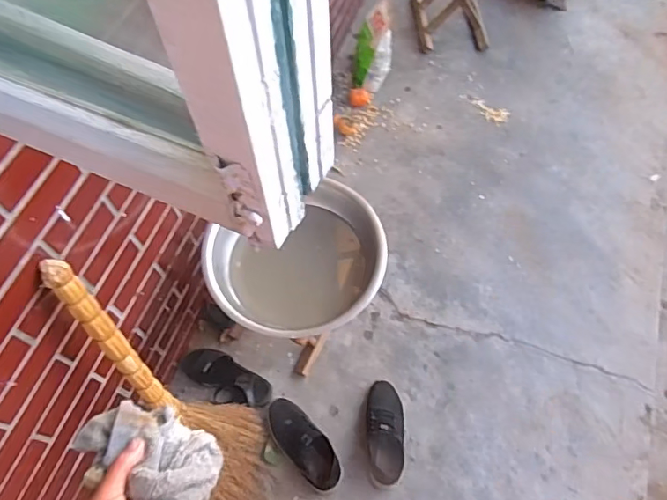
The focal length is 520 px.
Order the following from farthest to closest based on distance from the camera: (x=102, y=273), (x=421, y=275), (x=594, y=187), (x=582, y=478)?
1. (x=594, y=187)
2. (x=421, y=275)
3. (x=582, y=478)
4. (x=102, y=273)

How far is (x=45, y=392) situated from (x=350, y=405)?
2.465 ft

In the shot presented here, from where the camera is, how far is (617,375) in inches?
56.21

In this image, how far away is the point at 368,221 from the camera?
3.651 feet

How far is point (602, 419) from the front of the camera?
137.0 cm

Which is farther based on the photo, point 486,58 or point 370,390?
point 486,58

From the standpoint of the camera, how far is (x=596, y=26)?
6.892 feet

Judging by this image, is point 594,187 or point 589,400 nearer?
point 589,400

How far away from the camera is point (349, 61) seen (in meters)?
1.942

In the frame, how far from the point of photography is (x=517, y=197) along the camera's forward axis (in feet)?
5.603

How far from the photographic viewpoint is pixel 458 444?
1.340 meters

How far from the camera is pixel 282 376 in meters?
1.395

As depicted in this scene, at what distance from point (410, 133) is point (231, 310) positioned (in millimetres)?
1056

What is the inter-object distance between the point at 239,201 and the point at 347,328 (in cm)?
115.3

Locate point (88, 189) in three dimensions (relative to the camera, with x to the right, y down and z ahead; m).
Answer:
(-0.396, -0.098, 0.828)

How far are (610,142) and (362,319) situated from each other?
1.118m

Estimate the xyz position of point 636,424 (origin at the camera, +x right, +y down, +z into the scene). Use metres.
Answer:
(0.782, 0.451, 1.360)

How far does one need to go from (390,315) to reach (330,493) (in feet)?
1.601

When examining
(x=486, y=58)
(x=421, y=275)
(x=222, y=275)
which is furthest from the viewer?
(x=486, y=58)

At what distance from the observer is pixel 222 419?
46.10 inches

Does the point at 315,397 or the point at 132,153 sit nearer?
the point at 132,153

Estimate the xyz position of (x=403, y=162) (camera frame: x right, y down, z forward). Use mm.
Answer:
(235, -298, 1752)

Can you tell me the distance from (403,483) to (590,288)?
780 mm
